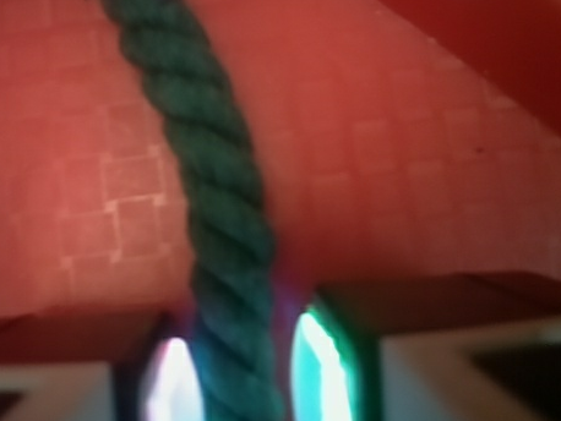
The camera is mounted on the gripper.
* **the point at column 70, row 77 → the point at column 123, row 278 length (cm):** 3.6
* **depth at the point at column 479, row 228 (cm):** 7.1
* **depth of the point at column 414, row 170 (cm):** 7.1
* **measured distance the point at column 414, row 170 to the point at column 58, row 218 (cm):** 6.1
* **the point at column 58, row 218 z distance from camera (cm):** 6.5
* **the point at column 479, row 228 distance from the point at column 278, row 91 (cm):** 4.2
